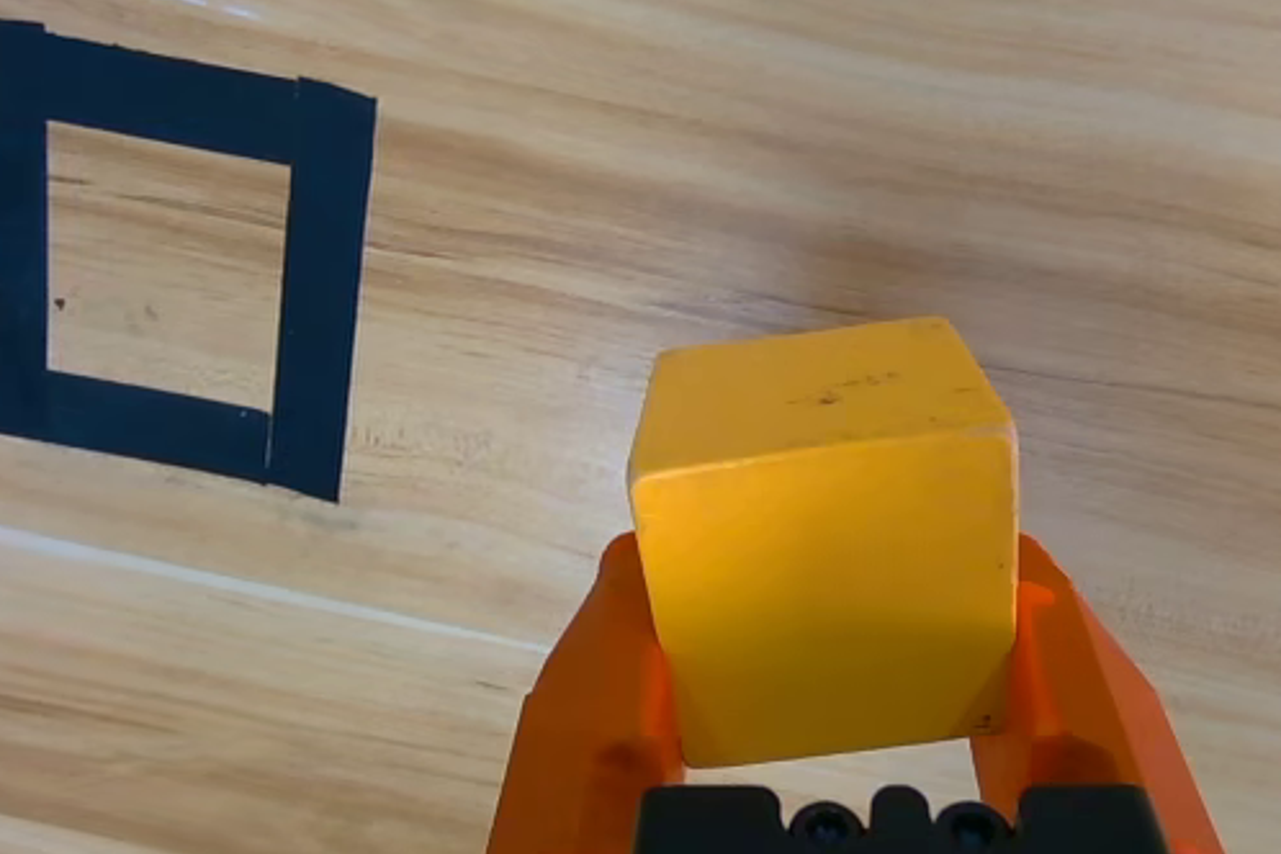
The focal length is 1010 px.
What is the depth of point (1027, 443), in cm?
24.9
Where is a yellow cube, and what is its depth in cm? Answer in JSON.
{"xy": [821, 477], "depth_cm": 11.1}
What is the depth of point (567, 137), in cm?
23.8
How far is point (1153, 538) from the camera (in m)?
0.253
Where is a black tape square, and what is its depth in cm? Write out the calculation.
Pixel: (32, 78)
Opposite edges: (126, 455), (178, 60)
Span in pixels = √((178 − 126)² + (455 − 60)²) = 398 px
Actual span ≈ 10.2 cm
Distance from the camera = focal length × actual span ÷ span in pixels = 1010 × 10.2 ÷ 398 = 25.9 cm
